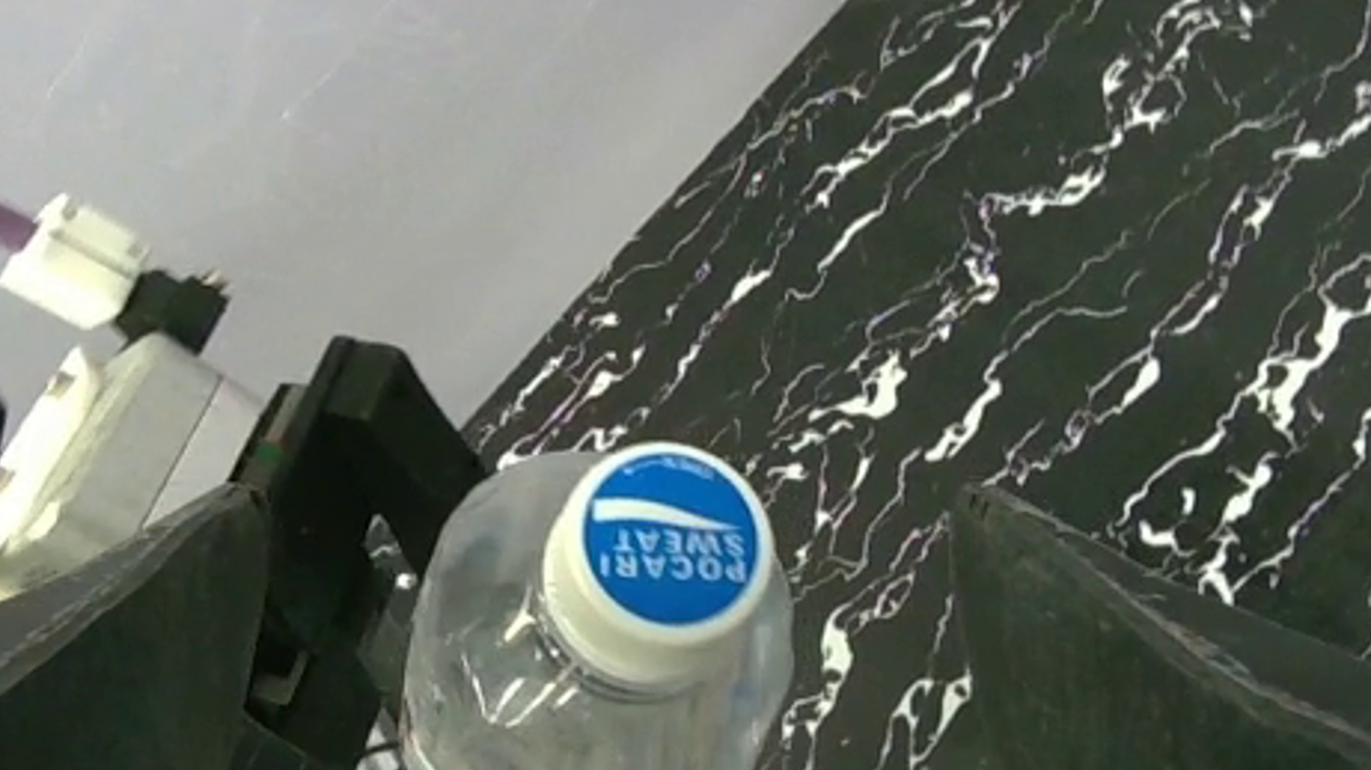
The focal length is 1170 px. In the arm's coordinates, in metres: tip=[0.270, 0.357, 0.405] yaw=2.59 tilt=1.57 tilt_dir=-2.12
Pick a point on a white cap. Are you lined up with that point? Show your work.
White cap: at (658, 554)
Spot straight below the gripper: (674, 575)
Error right in the image ≈ -0.002 m
Error up in the image ≈ 0.003 m
Image right, in the arm's axes = (cos(yaw), sin(yaw)) = (cos(2.59), sin(2.59)) = (-0.852, 0.524)
Image up, in the arm's axes = (-sin(yaw), cos(yaw)) = (-0.524, -0.852)
Move = error right × image right + error up × image up = -0.002 × (-0.852, 0.524) + 0.003 × (-0.524, -0.852) = (0.000, -0.004) m
New position = tip + move = (0.270, 0.357) + (0.000, -0.004) = (0.270, 0.353) m
Length of the move = √(0.000² + (-0.004)²) = 0.004 m
Lined up (within 0.02 m)? 0.004 < 0.02, so yes
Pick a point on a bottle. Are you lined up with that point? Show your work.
Bottle: at (599, 664)
Spot straight below the gripper: (674, 575)
Error right in the image ≈ -0.017 m
Error up in the image ≈ -0.006 m
Image right, in the arm's axes = (cos(yaw), sin(yaw)) = (cos(2.59), sin(2.59)) = (-0.852, 0.524)
Image up, in the arm's axes = (-sin(yaw), cos(yaw)) = (-0.524, -0.852)
Move = error right × image right + error up × image up = -0.017 × (-0.852, 0.524) + (-0.006) × (-0.524, -0.852) = (0.018, -0.004) m
New position = tip + move = (0.270, 0.357) + (0.018, -0.004) = (0.288, 0.353) m
Length of the move = √(0.018² + (-0.004)²) = 0.018 m
Lined up (within 0.02 m)? 0.018 < 0.02, so yes
